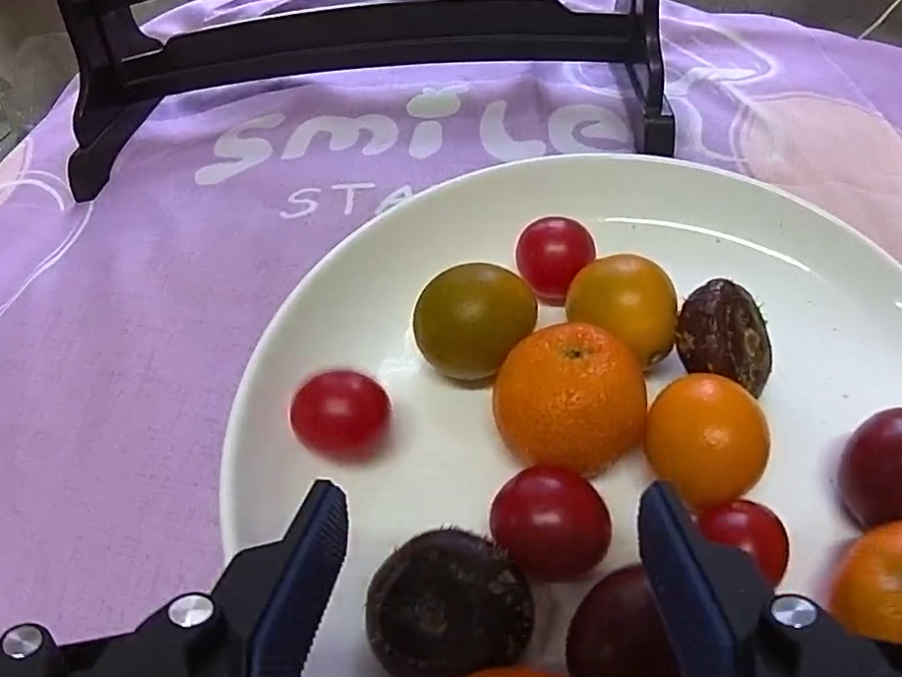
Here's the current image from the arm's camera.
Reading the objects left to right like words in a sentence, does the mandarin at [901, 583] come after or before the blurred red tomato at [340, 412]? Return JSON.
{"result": "after"}
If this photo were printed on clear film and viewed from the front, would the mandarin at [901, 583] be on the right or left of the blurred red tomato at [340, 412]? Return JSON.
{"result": "right"}
